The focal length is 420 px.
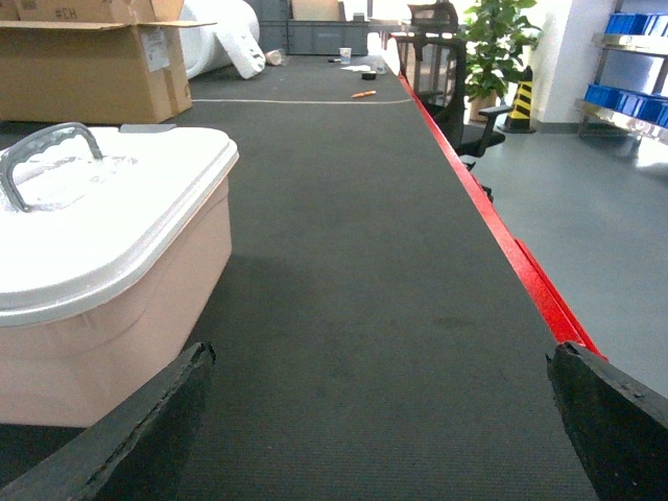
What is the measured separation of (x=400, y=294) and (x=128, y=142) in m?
0.343

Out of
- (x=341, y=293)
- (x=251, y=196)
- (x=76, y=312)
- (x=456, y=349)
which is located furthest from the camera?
(x=251, y=196)

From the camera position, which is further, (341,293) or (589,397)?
(341,293)

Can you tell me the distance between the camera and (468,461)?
1.022ft

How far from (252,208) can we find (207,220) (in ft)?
0.948

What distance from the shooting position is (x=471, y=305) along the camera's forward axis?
1.549ft

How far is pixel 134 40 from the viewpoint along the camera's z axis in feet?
3.394

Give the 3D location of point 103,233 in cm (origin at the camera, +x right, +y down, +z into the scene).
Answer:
(-15.7, -1.7, 27.9)

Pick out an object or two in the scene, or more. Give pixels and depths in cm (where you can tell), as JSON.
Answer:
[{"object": "box", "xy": [115, 313], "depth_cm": 26.6}, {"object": "red edge strip", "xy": [491, 210], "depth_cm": 70.1}, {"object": "black chair", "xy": [445, 73]}]

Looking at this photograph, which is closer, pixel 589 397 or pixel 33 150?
pixel 589 397

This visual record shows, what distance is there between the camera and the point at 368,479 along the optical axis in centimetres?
30.1

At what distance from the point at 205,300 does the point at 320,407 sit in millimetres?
177

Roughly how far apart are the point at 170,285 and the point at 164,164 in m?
0.124

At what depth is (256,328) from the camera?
435 mm

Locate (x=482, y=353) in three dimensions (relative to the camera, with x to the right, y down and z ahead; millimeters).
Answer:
(140, 92, 407)

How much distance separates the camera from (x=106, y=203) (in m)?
0.322

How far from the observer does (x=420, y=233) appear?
2.057 feet

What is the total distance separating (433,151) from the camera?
965mm
